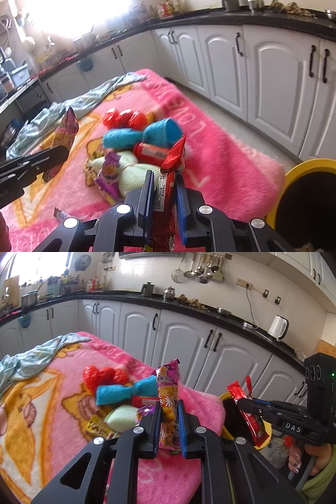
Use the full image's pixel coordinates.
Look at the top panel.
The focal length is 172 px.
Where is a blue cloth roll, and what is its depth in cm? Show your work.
Location: (146, 135)
Edges: (151, 145), (174, 121)
Span in pixels = √((174 - 151)² + (145 - 121)²) = 33 px
True span ≈ 6.1 cm
Depth = focal length · true span / span in pixels = 172 · 6.1 / 33 = 31.8 cm
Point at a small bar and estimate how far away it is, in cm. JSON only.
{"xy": [61, 214], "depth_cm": 25.8}
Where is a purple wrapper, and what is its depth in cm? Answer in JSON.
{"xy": [108, 177], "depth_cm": 23.9}
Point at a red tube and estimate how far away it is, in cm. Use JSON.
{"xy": [151, 151], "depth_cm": 30.2}
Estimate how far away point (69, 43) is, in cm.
168.3
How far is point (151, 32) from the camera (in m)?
1.59
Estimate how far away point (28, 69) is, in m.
1.21
